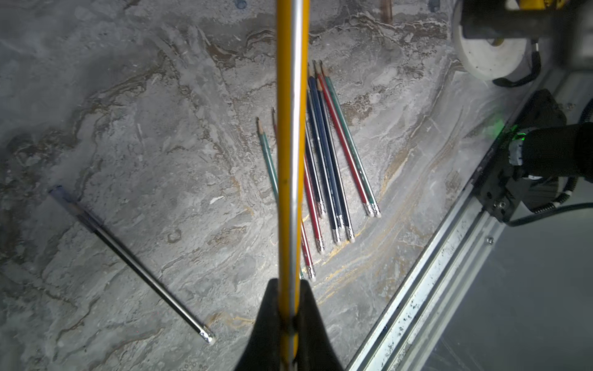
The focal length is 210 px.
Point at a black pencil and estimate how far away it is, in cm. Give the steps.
Position in the image: (128, 257)
Edges: (54, 187), (215, 338)
Span in pixels = √((215 - 54)² + (338 - 187)²) = 221 px
True span ≈ 20.0 cm
Distance = focal length · true span / span in pixels = 210 · 20.0 / 221 = 19.0 cm
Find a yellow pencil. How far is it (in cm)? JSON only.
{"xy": [290, 145], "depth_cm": 6.1}
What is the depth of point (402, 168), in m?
0.267
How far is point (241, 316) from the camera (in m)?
0.221
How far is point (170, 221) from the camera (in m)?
0.205
